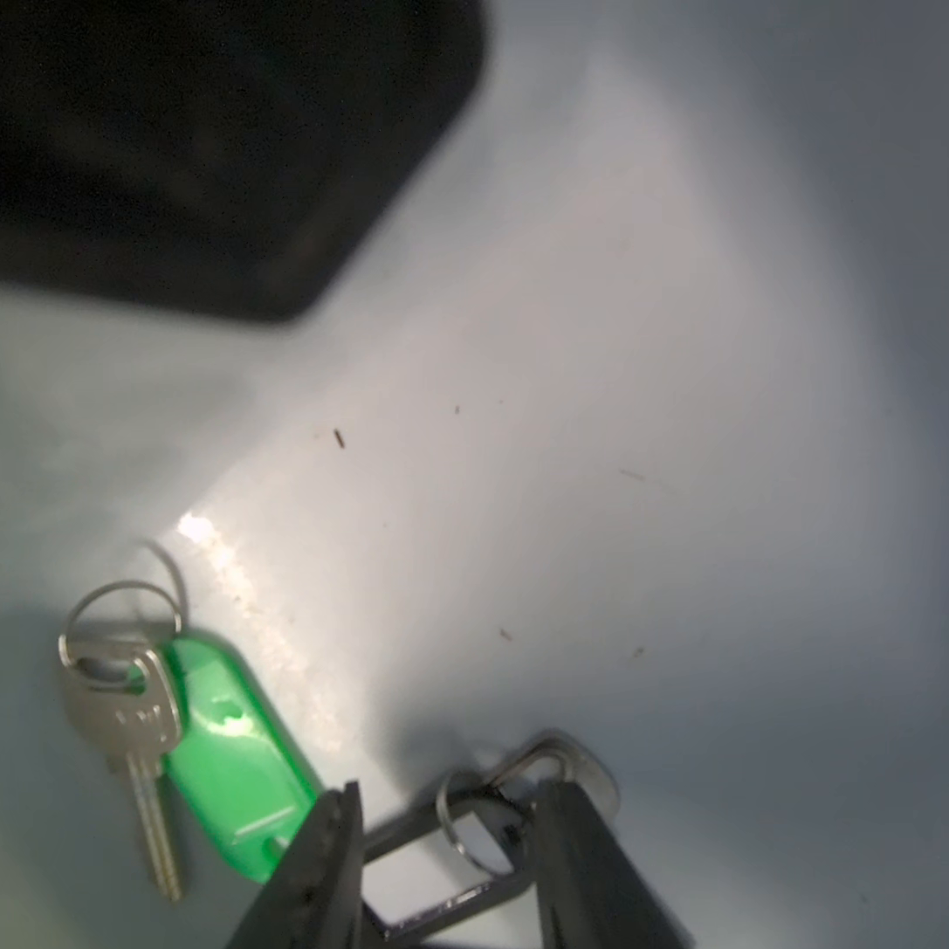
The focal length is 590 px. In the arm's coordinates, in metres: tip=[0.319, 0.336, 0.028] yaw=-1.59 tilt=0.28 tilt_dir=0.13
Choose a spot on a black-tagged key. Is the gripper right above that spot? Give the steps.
Black-tagged key: at (453, 905)
Where the gripper would land: (463, 803)
Gap right in the picture ≈ -0.002 m
Gap up in the picture ≈ -0.020 m
Picture right, in the arm's axes = (cos(yaw), sin(yaw)) = (cos(-1.59), sin(-1.59)) = (-0.019, -1.000)
Picture up, in the arm's axes = (-sin(yaw), cos(yaw)) = (1.000, -0.019)
Move = gap right × picture right + gap up × picture up = -0.002 × (-0.019, -1.000) + (-0.020) × (1.000, -0.019) = (-0.020, 0.002) m
New position = tip + move = (0.319, 0.336) + (-0.020, 0.002) = (0.299, 0.338) m
Length of the move = √((-0.020)² + 0.002²) = 0.02010 m
Lined up (within 0.02 m)? 0.02010 ≥ 0.02, so no
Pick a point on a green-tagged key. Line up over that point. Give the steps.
Green-tagged key: at (235, 761)
Where the gripper would land: (463, 803)
Gap right in the picture ≈ -0.041 m
Gap up in the picture ≈ 0.008 m
Picture right, in the arm's axes = (cos(yaw), sin(yaw)) = (cos(-1.59), sin(-1.59)) = (-0.019, -1.000)
Picture up, in the arm's axes = (-sin(yaw), cos(yaw)) = (1.000, -0.019)
Move = gap right × picture right + gap up × picture up = -0.041 × (-0.019, -1.000) + 0.008 × (1.000, -0.019) = (0.009, 0.041) m
New position = tip + move = (0.319, 0.336) + (0.009, 0.041) = (0.328, 0.377) m
Length of the move = √(0.009² + 0.041²) = 0.042 m
Lined up before the move (within 0.02 m)? 0.042 ≥ 0.02, so no
